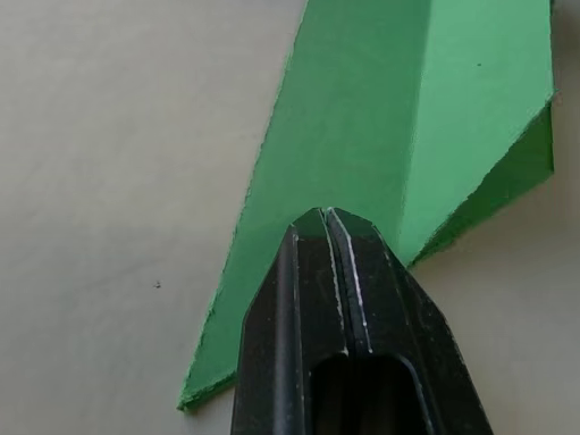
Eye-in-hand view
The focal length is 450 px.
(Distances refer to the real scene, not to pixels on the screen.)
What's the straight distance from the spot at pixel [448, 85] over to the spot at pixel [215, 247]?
7.4cm
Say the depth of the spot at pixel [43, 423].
7.9cm
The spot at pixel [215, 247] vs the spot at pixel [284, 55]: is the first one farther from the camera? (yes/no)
no
